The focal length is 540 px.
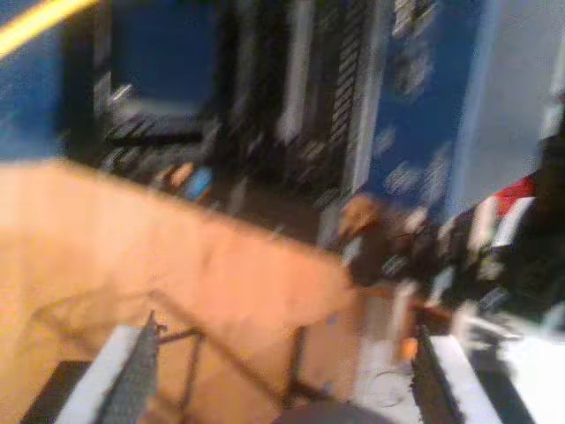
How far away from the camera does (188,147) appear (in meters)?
0.391

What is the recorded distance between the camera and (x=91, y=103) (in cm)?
35.2

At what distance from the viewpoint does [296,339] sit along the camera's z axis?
1311 mm

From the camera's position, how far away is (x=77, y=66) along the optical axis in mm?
346

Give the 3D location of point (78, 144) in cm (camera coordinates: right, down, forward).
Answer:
(-14.2, -4.4, 36.5)

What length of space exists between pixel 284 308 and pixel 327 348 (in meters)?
0.314

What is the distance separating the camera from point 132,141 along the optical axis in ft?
1.185

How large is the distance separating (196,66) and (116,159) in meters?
0.084

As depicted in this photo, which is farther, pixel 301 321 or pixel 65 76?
pixel 301 321

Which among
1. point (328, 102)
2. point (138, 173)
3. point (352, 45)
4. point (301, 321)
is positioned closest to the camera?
point (352, 45)

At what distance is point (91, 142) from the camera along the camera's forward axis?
14.24 inches

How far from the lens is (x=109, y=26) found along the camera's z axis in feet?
1.092

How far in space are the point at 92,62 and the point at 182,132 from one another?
2.92 inches

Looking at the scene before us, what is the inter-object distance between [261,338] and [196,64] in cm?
90.0

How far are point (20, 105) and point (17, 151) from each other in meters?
0.029

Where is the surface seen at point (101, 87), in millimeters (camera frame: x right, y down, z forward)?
(-120, -78, 346)

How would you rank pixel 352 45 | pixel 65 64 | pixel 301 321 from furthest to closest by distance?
1. pixel 301 321
2. pixel 65 64
3. pixel 352 45

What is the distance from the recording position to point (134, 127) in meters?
0.358

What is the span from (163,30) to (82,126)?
3.28 inches

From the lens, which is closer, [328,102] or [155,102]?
[328,102]

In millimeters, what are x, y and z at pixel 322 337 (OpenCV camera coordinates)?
(89, 336, 1419)

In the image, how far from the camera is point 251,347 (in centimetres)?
116.4
